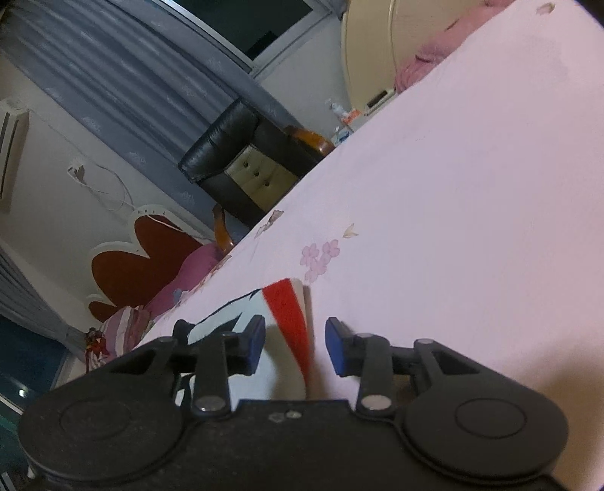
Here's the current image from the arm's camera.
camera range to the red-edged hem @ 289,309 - 18.3 cm
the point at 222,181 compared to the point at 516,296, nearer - The point at 516,296
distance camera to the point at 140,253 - 170.8 cm
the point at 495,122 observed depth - 14.7 cm
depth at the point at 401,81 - 114.9 cm
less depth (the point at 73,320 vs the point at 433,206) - The point at 433,206
